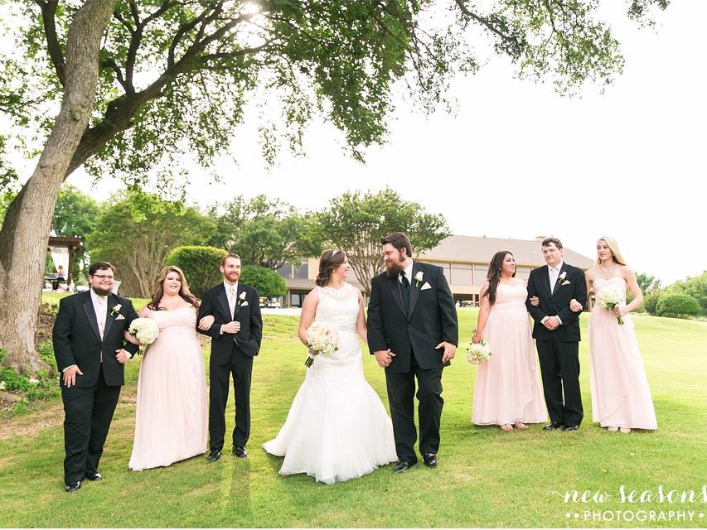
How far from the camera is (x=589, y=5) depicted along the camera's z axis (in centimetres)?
1199

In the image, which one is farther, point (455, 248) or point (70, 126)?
point (455, 248)

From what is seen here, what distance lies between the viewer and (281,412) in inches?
363

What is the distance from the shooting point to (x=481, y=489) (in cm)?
505

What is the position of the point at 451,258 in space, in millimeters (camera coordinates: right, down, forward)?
(11619, -733, 63721)

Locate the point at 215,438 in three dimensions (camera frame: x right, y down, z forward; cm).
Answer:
(-168, 211, 650)

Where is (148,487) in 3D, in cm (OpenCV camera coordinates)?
(-212, 230, 553)

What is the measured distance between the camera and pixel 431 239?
39407mm

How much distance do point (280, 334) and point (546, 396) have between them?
1643cm

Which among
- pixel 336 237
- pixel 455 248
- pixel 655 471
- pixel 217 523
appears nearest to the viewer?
pixel 217 523

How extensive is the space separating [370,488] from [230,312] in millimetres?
2762

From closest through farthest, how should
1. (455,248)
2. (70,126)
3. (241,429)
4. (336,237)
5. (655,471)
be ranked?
(655,471)
(241,429)
(70,126)
(336,237)
(455,248)

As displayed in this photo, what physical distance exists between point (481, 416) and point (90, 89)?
368 inches

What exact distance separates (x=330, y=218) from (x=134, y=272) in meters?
17.7

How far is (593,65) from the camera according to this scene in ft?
41.6

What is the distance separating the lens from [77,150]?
12.4m

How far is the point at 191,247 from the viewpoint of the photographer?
1207 inches

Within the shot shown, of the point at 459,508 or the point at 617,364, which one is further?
the point at 617,364

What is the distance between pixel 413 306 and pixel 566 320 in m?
2.57

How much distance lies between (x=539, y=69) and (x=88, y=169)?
1332cm

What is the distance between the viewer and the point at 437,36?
12.9 m

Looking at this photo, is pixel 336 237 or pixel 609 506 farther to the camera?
pixel 336 237

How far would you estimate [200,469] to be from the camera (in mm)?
6064
